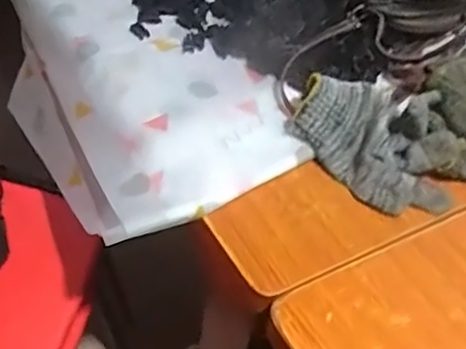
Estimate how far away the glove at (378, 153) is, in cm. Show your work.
Opposite edges: (287, 125), (429, 125)
Physical span ≈ 13.3 cm
Apparent span = 429 - 287 = 142 px
Focal length ≈ 620 px
Depth = focal length * physical span / apparent span = 620 * 13.3 / 142 = 58.1 cm
